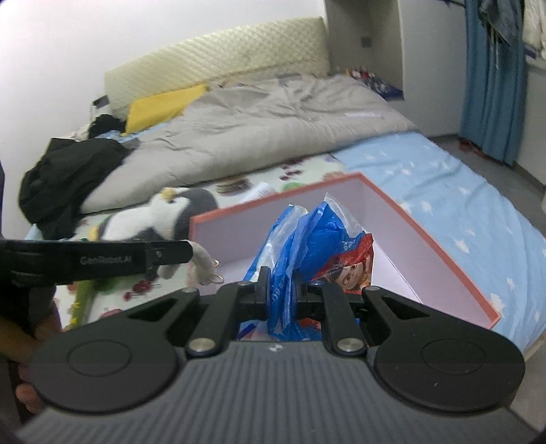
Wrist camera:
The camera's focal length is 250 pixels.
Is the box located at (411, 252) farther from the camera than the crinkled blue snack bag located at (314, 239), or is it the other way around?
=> The box.
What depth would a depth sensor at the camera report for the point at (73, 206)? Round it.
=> 66 cm.
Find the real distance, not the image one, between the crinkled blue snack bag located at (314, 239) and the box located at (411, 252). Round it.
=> 25 cm.
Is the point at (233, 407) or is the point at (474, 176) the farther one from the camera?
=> The point at (474, 176).
